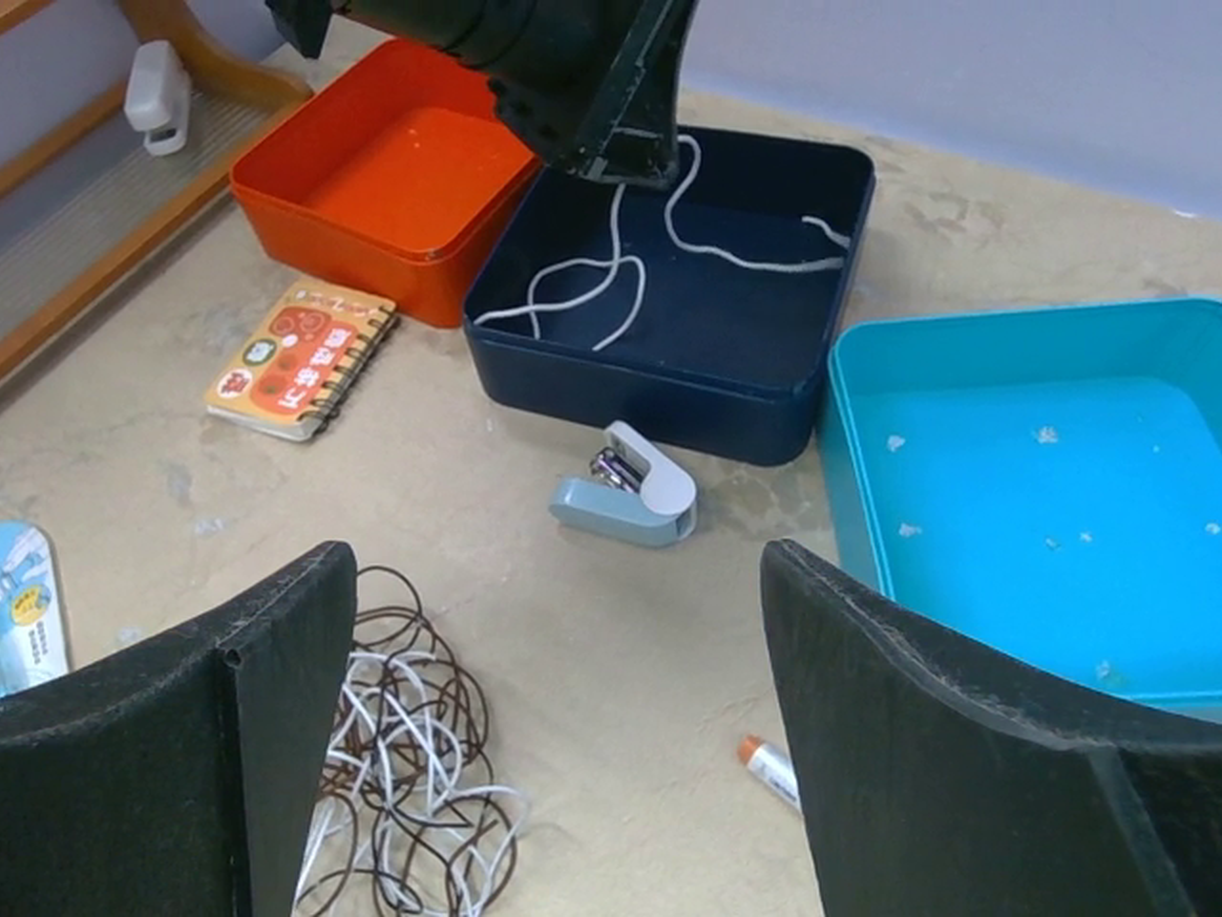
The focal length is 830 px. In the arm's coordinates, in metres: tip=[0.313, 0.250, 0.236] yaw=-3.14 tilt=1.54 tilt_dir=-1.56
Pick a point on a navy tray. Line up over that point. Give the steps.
Navy tray: pixel (720, 392)
Spot straight below the gripper: (643, 846)
Gap right in the picture ≈ 0.050 m
Gap up in the picture ≈ 0.182 m
Picture right, in the arm's axes = (cos(yaw), sin(yaw)) = (cos(-3.14), sin(-3.14)) = (-1.000, -0.002)
Picture up, in the arm's axes = (-sin(yaw), cos(yaw)) = (0.002, -1.000)
Move = gap right × picture right + gap up × picture up = 0.050 × (-1.000, -0.002) + 0.182 × (0.002, -1.000) = (-0.050, -0.182) m
Target = tip + move = (0.313, 0.250) + (-0.050, -0.182) = (0.263, 0.068) m
Distance to move = √((-0.050)² + (-0.182)²) = 0.189 m
Lined up already (within 0.02 m)? 0.189 ≥ 0.02, so no
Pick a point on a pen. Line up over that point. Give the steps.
Pen: pixel (760, 755)
Spot straight below the gripper: (643, 846)
Gap right in the picture ≈ 0.050 m
Gap up in the picture ≈ 0.030 m
Picture right, in the arm's axes = (cos(yaw), sin(yaw)) = (cos(-3.14), sin(-3.14)) = (-1.000, -0.002)
Picture up, in the arm's axes = (-sin(yaw), cos(yaw)) = (0.002, -1.000)
Move = gap right × picture right + gap up × picture up = 0.050 × (-1.000, -0.002) + 0.030 × (0.002, -1.000) = (-0.050, -0.030) m
Target = tip + move = (0.313, 0.250) + (-0.050, -0.030) = (0.263, 0.220) m
Distance to move = √((-0.050)² + (-0.030)²) = 0.058 m
Lined up already (within 0.02 m)? 0.058 ≥ 0.02, so no
